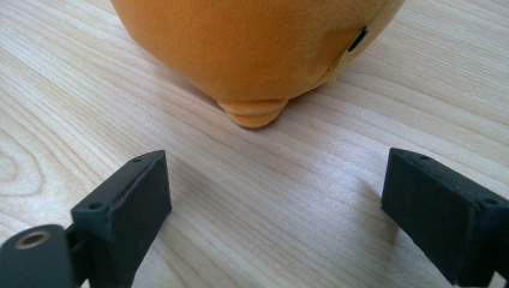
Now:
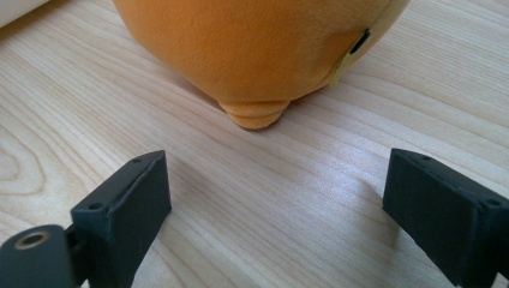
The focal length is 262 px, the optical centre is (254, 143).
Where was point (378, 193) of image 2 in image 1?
[377, 190]
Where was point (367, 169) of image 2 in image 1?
[366, 167]
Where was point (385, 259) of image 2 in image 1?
[385, 255]
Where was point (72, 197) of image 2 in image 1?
[72, 197]
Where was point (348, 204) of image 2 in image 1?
[347, 201]
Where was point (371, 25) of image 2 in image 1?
[368, 23]
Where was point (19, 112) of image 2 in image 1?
[17, 113]
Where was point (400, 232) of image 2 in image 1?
[399, 229]
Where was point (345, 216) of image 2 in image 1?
[344, 213]
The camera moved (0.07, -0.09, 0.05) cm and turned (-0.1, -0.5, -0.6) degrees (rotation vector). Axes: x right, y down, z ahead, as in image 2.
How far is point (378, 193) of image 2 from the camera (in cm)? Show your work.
In image 1: (377, 190)
Lens distortion: small
Corrected for the turn = (377, 190) rotated by (0.1, 0.5, 0.6) degrees = (379, 191)
Parallax in y = 191 − 193 = -2 px, too small to triangulate
Depth ≈ 10.5 cm
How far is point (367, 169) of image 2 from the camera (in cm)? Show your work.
In image 1: (366, 167)
Lens distortion: small
Corrected for the turn = (366, 167) rotated by (0.1, 0.5, 0.6) degrees = (368, 168)
Parallax in x = 368 − 367 = 1 px, too small to triangulate
Depth ≈ 11.0 cm
